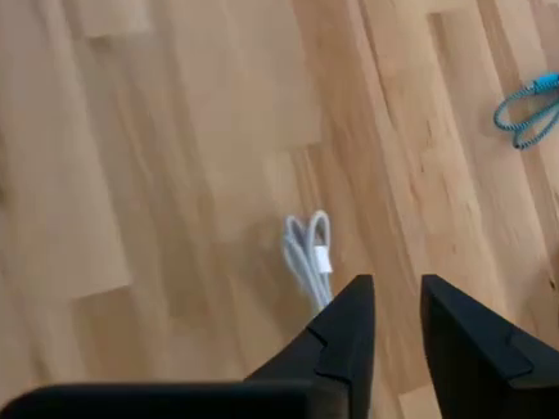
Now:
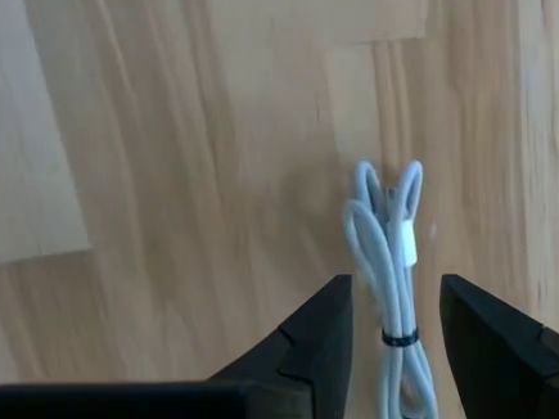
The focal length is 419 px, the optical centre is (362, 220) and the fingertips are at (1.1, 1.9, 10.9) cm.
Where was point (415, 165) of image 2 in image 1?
[320, 212]
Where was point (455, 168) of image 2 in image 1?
[351, 216]
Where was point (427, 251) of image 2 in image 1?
[341, 268]
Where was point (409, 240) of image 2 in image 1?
[323, 258]
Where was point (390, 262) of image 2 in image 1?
[309, 271]
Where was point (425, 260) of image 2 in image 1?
[341, 274]
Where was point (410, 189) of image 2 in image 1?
[317, 225]
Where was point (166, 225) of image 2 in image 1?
[176, 266]
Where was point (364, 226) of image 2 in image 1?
[293, 252]
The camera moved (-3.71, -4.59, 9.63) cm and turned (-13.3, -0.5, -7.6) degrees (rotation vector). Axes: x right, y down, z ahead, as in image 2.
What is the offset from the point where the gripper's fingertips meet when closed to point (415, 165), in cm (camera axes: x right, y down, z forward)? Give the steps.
Match in image 1: (320, 212)
Lens distortion: small
With the camera's turn undone = (320, 212) rotated by (13.3, 0.5, 7.6) degrees = (330, 107)
Shift in x = 330 - 415 = -85 px
Pixels from centre = 330 - 362 = -32 px
Depth = (focal length * move right - pixels from centre * move ahead) / shift = (419 * (-3.71) - (-32) * 9.63) / (-85) = (-1554.49 - (-308.16)) / (-85) = -1246.33 / (-85) = 14.7 cm
Right of the camera = (x - centre x) * depth / focal length = (415 - 362) * 14.7 / 419 = 1.9 cm
Down from the camera = (y - centre y) * depth / focal length = (165 - 220) * 14.7 / 419 = -1.9 cm
From the fingertips = (right, down, depth) - fingertips = (1.9, -1.9, 14.7) - (1.1, 1.9, 10.9) = (0.8, -3.8, 3.8) cm
Between the fingers? no
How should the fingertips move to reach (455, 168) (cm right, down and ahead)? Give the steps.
Match in image 1: (351, 216)
Lens distortion: small
With the camera's turn undone = (351, 216) rotated by (13.3, 0.5, 7.6) degrees = (362, 116)
Shift in x = 362 - 455 = -93 px
Pixels from centre = 362 - 362 = 0 px
Depth = (focal length * move right - pixels from centre * move ahead) / shift = (419 * (-3.71) - 0 * 9.63) / (-93) = (-1554.49 - 0) / (-93) = -1554.49 / (-93) = 16.7 cm
Right of the camera = (x - centre x) * depth / focal length = (455 - 362) * 16.7 / 419 = 3.7 cm
Down from the camera = (y - centre y) * depth / focal length = (168 - 220) * 16.7 / 419 = -2.1 cm
From the fingertips = (right, down, depth) - fingertips = (3.7, -2.1, 16.7) - (1.1, 1.9, 10.9) = (2.6, -4.0, 5.8) cm
Between the fingers? no
